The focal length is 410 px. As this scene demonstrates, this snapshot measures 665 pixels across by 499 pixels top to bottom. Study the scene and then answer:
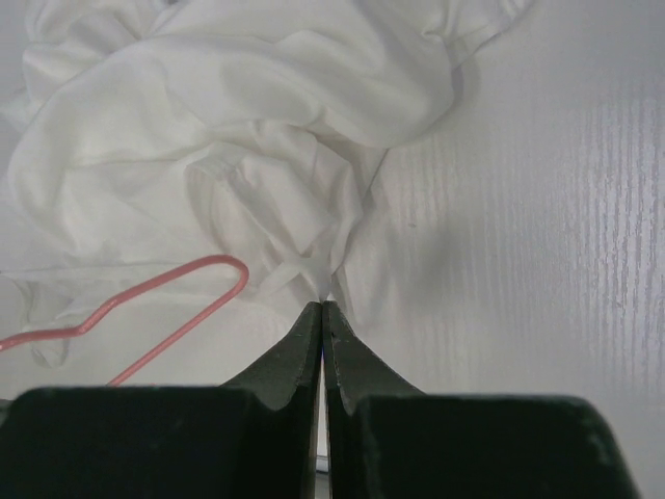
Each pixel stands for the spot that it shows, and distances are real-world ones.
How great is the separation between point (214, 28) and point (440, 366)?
18.0cm

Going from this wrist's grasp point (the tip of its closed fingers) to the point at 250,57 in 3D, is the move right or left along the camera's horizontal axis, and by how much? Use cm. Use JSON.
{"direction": "left", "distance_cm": 2.8}

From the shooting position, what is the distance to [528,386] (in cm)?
18.1

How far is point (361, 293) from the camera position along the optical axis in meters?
0.205

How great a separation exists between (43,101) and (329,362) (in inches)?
9.69

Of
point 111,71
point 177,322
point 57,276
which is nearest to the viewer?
point 111,71

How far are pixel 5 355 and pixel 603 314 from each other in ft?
1.467

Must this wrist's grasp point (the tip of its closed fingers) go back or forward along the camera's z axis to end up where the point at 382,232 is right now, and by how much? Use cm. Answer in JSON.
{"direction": "forward", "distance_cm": 4.5}

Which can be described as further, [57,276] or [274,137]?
[57,276]

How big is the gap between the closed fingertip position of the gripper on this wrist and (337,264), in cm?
5.4

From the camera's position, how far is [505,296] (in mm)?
178

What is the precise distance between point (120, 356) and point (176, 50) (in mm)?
221

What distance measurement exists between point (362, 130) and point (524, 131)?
65 millimetres

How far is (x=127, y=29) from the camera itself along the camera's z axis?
217 millimetres

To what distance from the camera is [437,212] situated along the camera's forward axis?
0.599ft

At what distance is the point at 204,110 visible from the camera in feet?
0.566

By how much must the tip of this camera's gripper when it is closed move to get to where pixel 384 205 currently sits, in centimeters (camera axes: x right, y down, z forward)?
(2.8, -4.2, 4.2)

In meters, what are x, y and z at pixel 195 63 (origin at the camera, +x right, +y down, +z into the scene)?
(-0.055, -0.076, 0.162)

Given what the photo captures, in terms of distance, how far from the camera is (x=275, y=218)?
185 mm

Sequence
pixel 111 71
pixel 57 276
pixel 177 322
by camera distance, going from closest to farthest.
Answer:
1. pixel 111 71
2. pixel 177 322
3. pixel 57 276

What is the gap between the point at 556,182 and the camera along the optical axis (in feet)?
0.529

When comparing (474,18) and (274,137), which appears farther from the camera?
(274,137)

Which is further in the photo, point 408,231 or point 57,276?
point 57,276

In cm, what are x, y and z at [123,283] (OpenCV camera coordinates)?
(-14.0, 2.0, 27.0)

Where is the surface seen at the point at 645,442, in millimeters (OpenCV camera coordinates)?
(130, 78, 167)

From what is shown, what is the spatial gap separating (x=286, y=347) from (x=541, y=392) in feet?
0.451

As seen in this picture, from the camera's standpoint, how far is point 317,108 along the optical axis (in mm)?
171
